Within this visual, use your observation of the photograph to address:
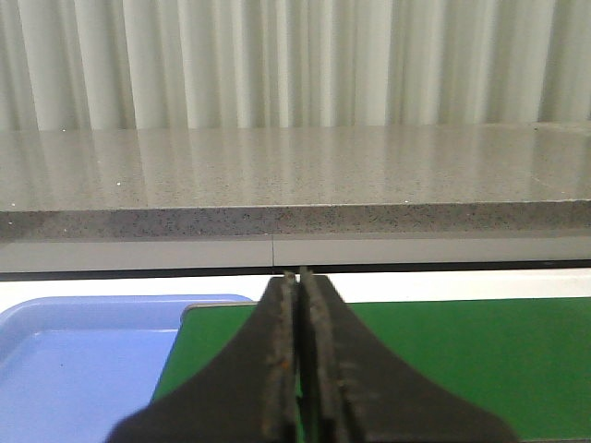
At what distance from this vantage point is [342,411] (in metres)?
0.065

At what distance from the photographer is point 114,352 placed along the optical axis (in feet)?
1.450

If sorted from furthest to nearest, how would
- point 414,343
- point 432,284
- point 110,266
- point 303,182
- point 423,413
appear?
point 303,182 → point 110,266 → point 432,284 → point 414,343 → point 423,413

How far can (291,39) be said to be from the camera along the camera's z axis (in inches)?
40.47

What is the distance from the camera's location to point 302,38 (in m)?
1.034

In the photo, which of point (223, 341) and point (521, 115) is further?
point (521, 115)

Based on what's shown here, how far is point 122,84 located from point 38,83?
0.645 feet

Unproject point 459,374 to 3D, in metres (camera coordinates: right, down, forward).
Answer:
(0.109, 0.116, 0.305)

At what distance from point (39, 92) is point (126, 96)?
0.204m

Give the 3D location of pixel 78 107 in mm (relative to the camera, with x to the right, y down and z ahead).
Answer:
(-538, -231, 1125)

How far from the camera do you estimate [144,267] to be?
0.602 metres

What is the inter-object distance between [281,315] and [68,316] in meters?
0.458

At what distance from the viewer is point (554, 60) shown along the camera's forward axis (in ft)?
3.459

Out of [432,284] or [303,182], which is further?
[303,182]

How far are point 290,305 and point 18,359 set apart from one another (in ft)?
1.466

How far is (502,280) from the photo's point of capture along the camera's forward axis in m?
0.564

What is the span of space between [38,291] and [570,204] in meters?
0.677

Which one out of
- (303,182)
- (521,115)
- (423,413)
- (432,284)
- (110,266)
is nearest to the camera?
(423,413)

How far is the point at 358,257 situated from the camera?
0.603 metres

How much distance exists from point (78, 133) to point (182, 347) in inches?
38.01

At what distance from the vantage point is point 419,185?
631 mm

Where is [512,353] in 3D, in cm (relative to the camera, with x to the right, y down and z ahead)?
(15.4, 10.8, 32.5)

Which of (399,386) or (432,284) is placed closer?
(399,386)
